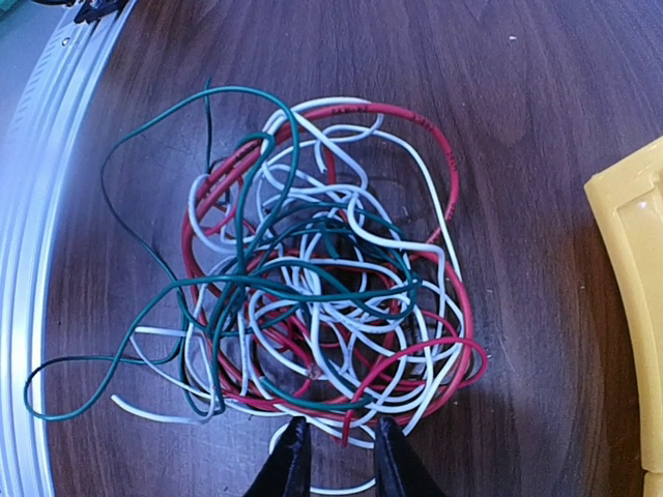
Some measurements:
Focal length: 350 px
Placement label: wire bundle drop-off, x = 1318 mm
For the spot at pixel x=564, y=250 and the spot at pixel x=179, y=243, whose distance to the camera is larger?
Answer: the spot at pixel x=179, y=243
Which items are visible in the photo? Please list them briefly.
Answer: Tangled wires, wooden surface, yellow object, metallic strip, black gripper tips
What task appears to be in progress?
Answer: The gripper appears to be positioned to pick up or handle the tangled wires.
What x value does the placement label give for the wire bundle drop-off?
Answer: 1318 mm
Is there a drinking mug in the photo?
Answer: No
